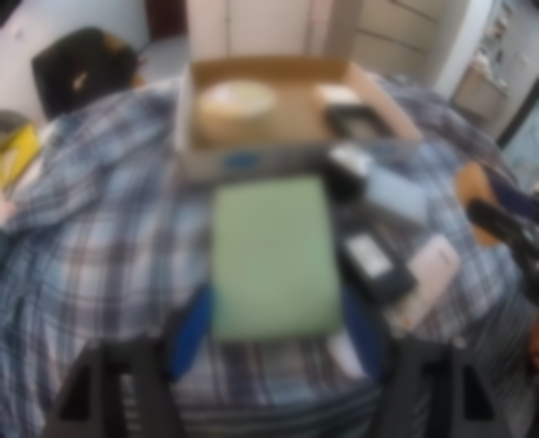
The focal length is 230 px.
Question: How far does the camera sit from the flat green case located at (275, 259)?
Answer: 12.0 cm.

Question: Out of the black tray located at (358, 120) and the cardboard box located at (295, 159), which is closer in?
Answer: The cardboard box.

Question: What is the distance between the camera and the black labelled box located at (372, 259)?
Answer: 13.2 cm.

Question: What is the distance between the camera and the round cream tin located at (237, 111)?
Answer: 16.5 cm.

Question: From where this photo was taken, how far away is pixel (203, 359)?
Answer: 11.6 cm.

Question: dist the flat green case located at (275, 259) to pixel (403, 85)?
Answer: 44.8 cm.

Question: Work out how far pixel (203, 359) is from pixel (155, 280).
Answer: 6.3 cm.

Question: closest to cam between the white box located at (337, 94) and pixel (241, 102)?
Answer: Pixel (241, 102).

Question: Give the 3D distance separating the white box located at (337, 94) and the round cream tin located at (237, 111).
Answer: 15.0 cm.

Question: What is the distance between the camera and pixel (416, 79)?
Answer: 102.1 cm.

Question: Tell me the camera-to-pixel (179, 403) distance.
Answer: 9.3 cm.

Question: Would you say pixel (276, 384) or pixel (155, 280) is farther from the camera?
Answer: Pixel (155, 280).

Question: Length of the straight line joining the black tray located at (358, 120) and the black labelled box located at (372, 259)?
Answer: 19.0 cm.

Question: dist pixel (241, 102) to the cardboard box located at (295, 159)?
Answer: 6.7 cm.

